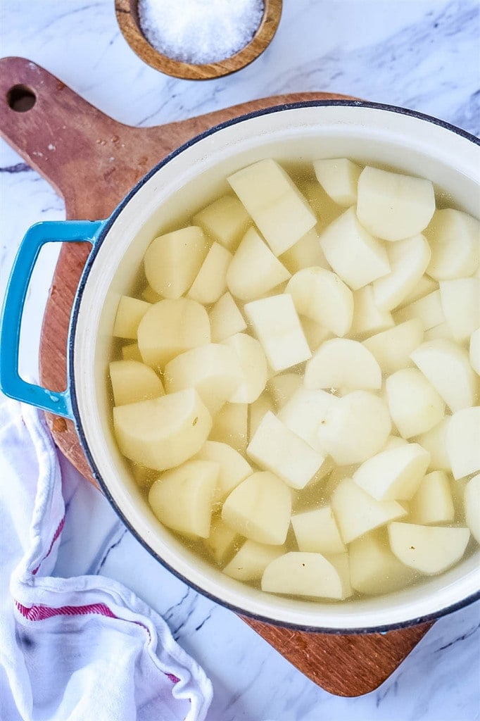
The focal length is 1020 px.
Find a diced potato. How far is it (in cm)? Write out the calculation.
Position in the image: (162, 429)
Edges: (117, 439), (211, 419)
Apparent size = √((211 − 117)² + (439 − 419)²) = 96 px
True size ≈ 5.0 cm
Distance from the camera = focal length × true size / apparent size = 1020 × 5.0 / 96 = 53.1 cm
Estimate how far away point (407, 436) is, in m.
0.53
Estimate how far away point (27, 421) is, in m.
0.60
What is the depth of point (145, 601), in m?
0.61
